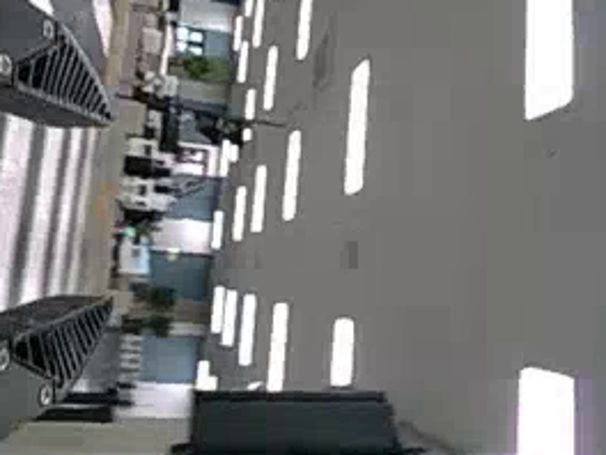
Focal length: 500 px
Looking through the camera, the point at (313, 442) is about 1.63 m away.
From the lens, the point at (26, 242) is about 3.51 m away.
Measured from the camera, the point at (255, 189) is 8.70 m away.
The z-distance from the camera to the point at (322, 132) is 5.49 m.
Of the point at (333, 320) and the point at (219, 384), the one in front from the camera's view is the point at (333, 320).
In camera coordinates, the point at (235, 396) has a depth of 1.65 m.
